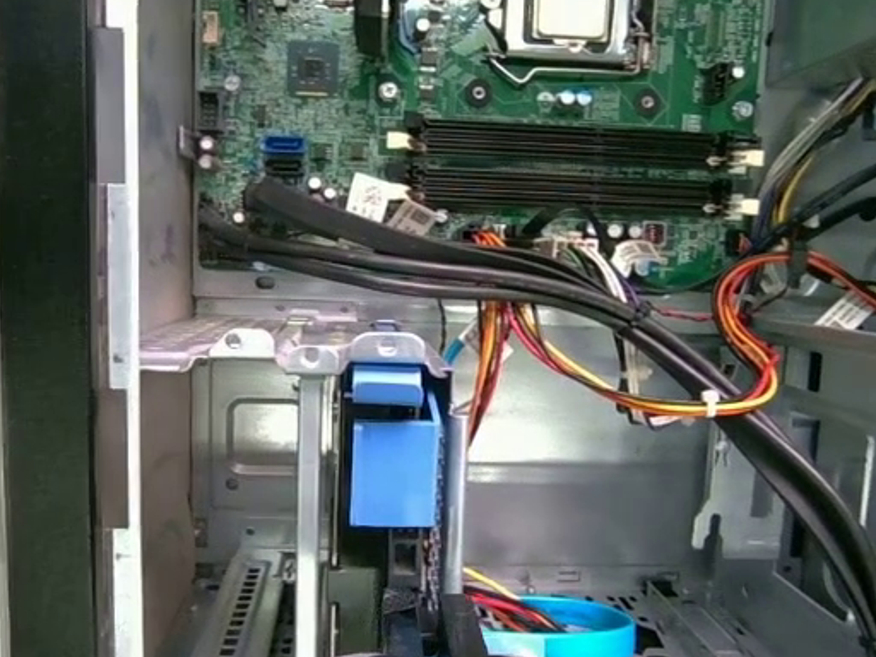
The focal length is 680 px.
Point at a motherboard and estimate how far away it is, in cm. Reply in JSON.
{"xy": [442, 77], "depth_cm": 29.2}
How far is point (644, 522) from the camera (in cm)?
33.8
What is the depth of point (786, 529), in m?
0.301
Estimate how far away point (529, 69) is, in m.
0.293
